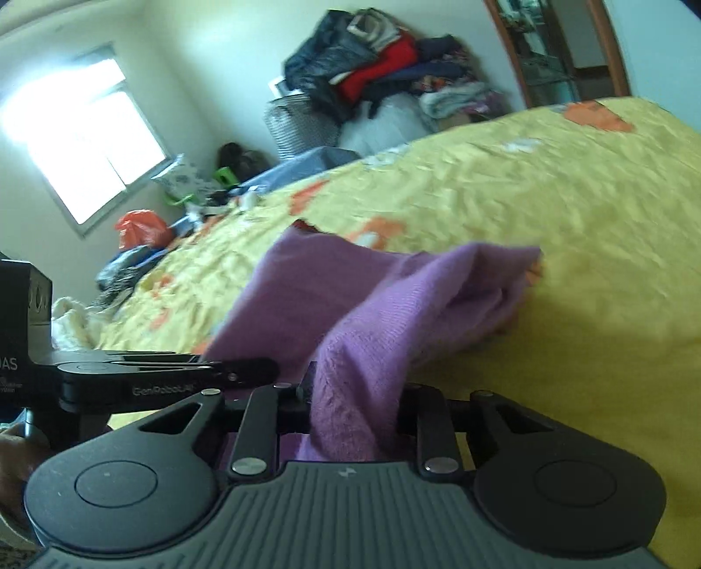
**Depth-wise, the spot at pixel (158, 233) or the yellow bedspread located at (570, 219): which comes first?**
The yellow bedspread located at (570, 219)

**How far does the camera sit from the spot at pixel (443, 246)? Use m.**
Approximately 0.31 m

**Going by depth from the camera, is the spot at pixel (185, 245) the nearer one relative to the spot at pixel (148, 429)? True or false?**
False

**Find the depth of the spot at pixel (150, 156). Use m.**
Approximately 2.26 m

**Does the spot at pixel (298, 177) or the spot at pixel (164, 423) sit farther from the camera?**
The spot at pixel (298, 177)

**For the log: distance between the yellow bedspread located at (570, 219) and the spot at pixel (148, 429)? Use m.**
Approximately 0.32 m

